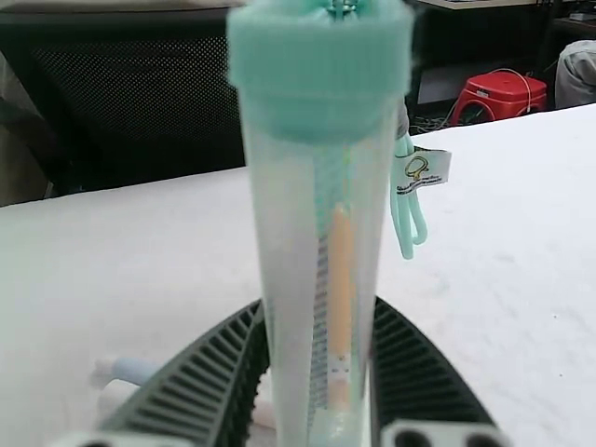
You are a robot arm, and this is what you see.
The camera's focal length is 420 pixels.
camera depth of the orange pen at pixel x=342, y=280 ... 4.1 in
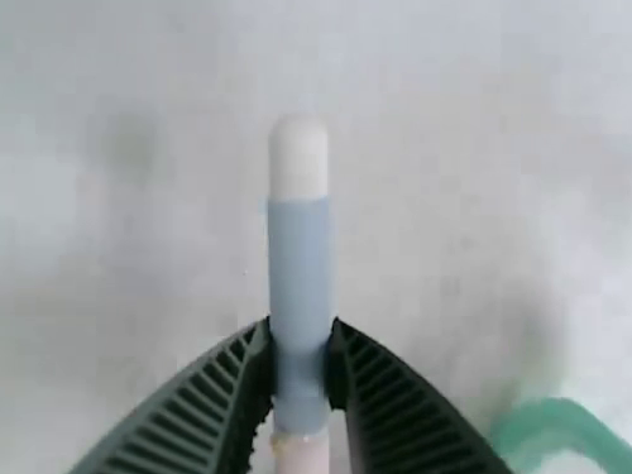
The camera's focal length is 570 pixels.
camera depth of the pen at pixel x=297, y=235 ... 4.9 in
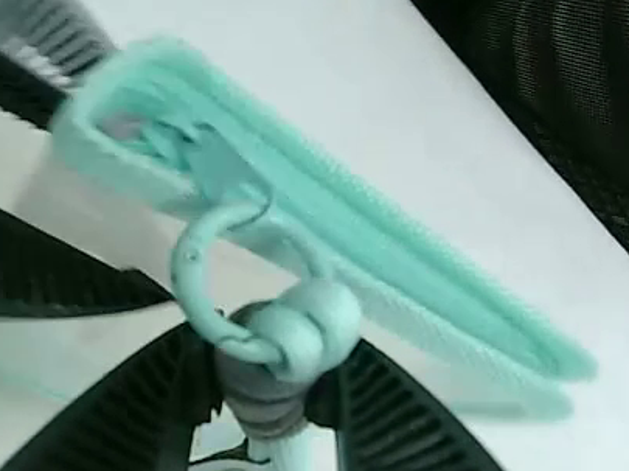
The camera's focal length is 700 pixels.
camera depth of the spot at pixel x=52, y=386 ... 11.4 in
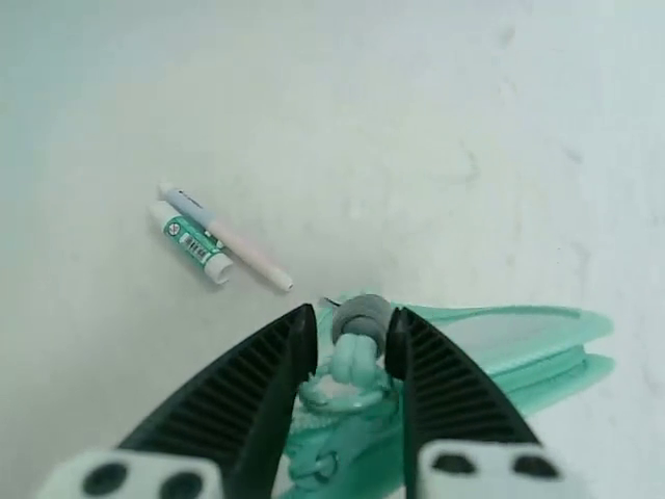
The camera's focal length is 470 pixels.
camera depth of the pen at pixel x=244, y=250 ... 12.6 in
